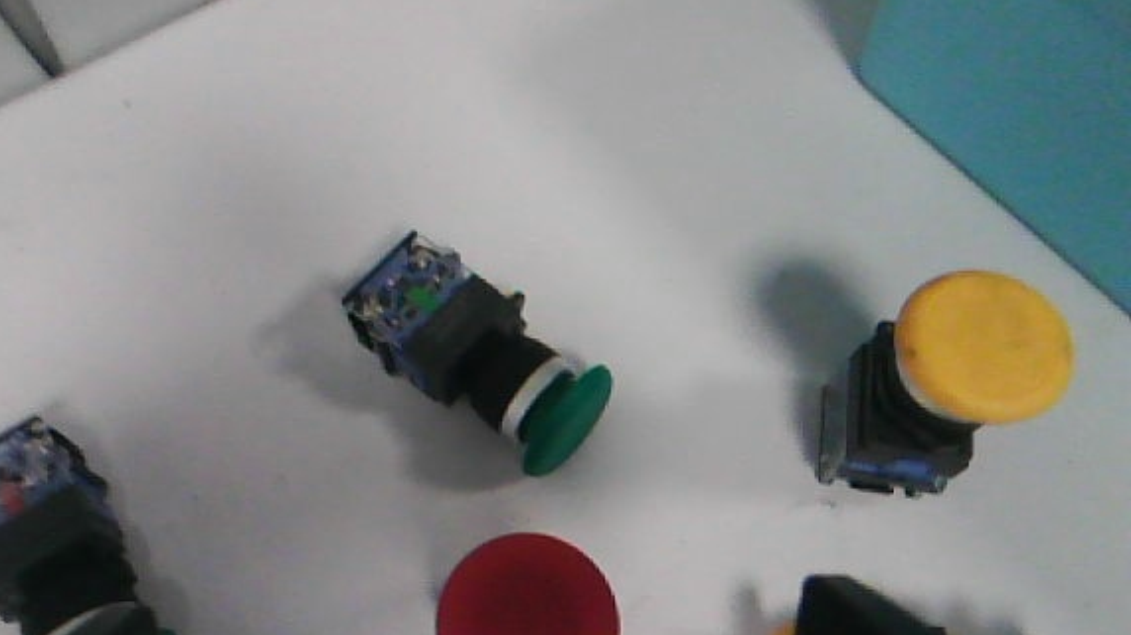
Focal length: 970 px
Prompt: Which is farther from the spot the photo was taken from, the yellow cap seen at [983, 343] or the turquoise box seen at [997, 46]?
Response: It's the turquoise box.

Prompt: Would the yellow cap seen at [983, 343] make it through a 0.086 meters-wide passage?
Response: yep

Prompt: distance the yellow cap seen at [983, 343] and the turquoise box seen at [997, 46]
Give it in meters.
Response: Around 0.109 meters.

